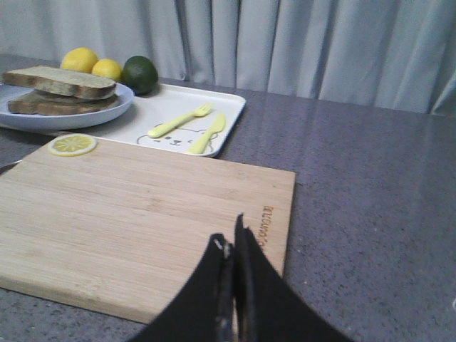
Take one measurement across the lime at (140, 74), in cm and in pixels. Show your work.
Physical span ≈ 6.7 cm
Edge pixels: (126, 61), (152, 86)
Apparent span = √((152 − 126)² + (86 − 61)²) = 36 px
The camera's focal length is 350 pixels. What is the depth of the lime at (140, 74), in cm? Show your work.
Depth = focal length × physical span / apparent span = 350 × 6.7 / 36 = 65.1 cm
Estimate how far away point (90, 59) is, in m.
0.694
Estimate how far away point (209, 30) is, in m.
0.753
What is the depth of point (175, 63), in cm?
78.8
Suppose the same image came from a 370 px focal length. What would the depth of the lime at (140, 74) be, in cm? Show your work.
Depth = focal length × physical span / apparent span = 370 × 6.7 / 36 = 68.9 cm
